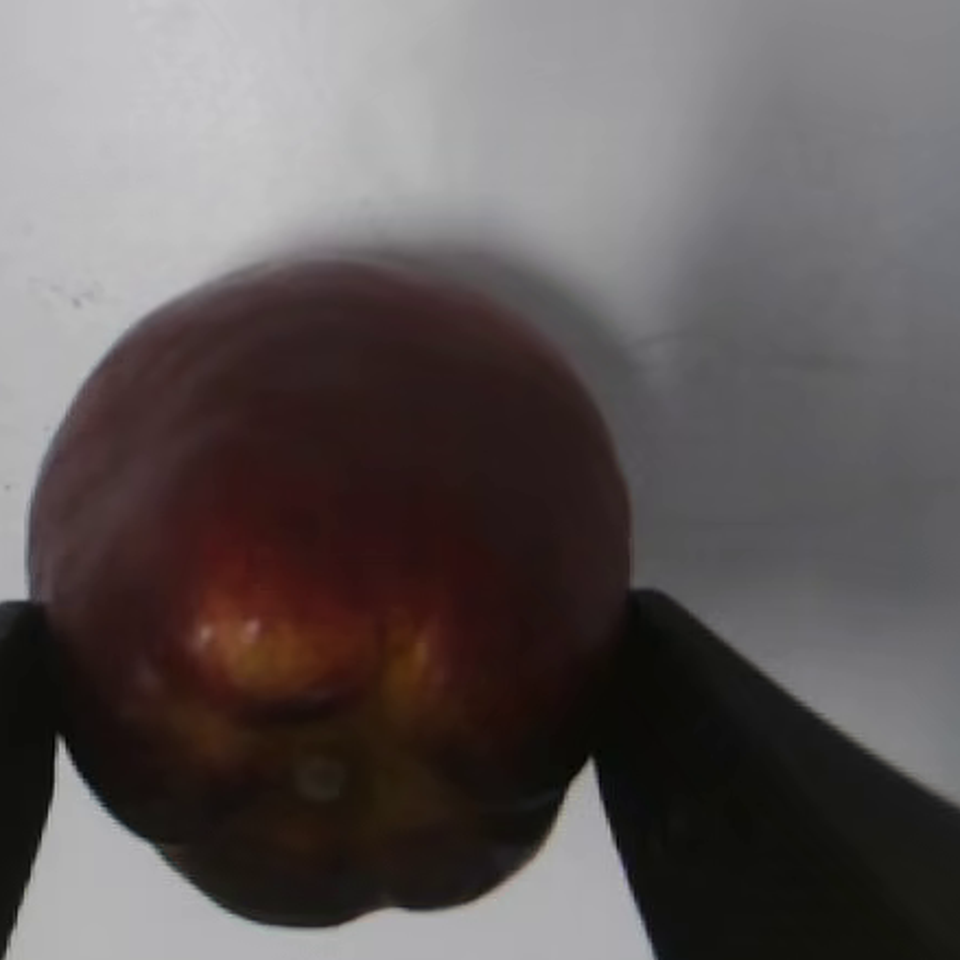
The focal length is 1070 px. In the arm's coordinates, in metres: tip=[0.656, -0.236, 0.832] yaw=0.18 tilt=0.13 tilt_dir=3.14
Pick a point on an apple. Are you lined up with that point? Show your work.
Apple: pixel (329, 571)
Spot straight below the gripper: (333, 688)
Offset right in the picture ≈ 0.001 m
Offset up in the picture ≈ 0.024 m
Picture right, in the arm's axes = (cos(yaw), sin(yaw)) = (cos(0.18), sin(0.18)) = (0.984, 0.179)
Picture up, in the arm's axes = (-sin(yaw), cos(yaw)) = (-0.179, 0.984)
Move = offset right × picture right + offset up × picture up = 0.001 × (0.984, 0.179) + 0.024 × (-0.179, 0.984) = (-0.003, 0.024) m
Goal = tip + move = (0.656, -0.236) + (-0.003, 0.024) = (0.653, -0.212) m
Distance to move = √((-0.003)² + 0.024²) = 0.024 m
Lined up (within 0.02 m)? 0.024 ≥ 0.02, so no
